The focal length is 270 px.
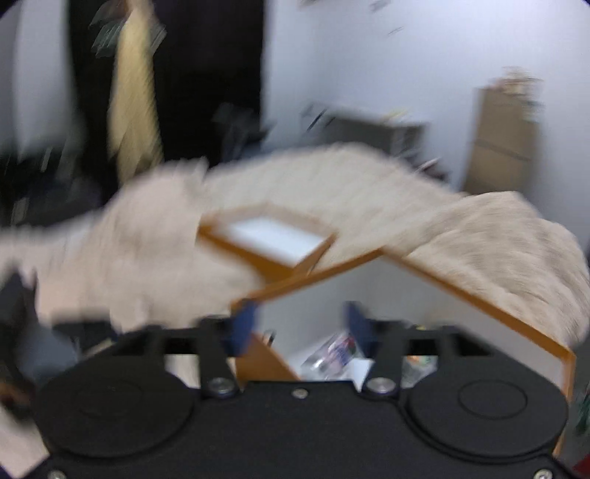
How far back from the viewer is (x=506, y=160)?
46.04 inches

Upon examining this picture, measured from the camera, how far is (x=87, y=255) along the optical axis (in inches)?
21.66

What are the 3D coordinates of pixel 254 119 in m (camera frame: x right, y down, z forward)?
(-0.414, -1.077, 2.245)

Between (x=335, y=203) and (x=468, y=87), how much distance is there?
1.504 metres

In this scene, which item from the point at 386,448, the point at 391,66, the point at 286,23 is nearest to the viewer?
the point at 386,448

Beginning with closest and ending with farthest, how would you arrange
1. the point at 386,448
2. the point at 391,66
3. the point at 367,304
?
1. the point at 386,448
2. the point at 367,304
3. the point at 391,66

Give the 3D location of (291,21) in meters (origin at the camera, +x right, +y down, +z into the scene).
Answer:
(-0.096, -2.149, 2.044)

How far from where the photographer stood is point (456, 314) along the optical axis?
0.950 feet

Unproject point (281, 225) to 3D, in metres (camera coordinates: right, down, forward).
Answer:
(-0.058, -0.045, 0.789)

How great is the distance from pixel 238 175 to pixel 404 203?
2.400 feet

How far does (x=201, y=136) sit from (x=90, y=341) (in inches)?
80.96

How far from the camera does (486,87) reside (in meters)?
1.119

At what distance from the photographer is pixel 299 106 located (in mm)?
2602

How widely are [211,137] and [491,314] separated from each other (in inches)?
86.85

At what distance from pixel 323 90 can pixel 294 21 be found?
0.819 meters

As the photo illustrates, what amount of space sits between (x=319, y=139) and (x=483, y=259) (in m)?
2.254

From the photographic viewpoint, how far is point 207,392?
0.177ft

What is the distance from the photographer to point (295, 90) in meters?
2.484

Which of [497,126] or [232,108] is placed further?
[232,108]

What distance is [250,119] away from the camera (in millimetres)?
2212

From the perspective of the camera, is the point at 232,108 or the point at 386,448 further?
the point at 232,108

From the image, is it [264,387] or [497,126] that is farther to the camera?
[497,126]

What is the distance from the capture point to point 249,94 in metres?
2.091
